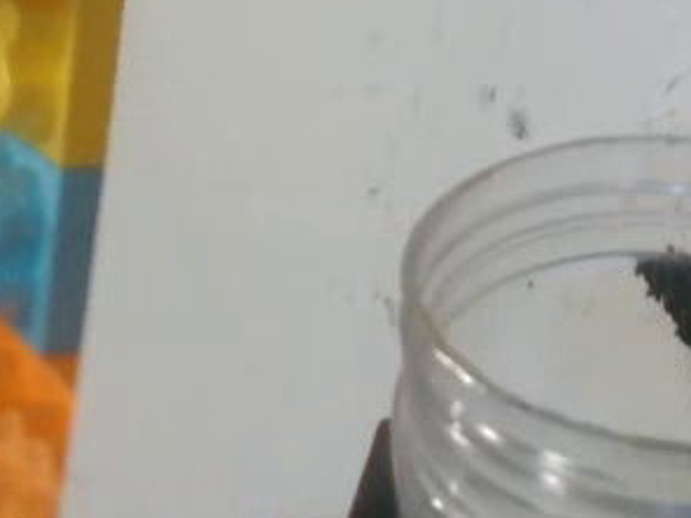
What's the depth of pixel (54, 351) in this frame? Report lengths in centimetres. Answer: About 102.6 cm.
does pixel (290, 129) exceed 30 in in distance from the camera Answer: no
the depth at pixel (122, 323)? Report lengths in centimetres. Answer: Somewhere near 72.8 cm.
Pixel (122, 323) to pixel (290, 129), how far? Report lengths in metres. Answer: Roughly 0.180 m in a straight line.
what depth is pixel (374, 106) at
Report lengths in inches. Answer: The camera is 21.7 in from pixel (374, 106).
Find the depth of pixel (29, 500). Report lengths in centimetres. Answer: About 95.7 cm.
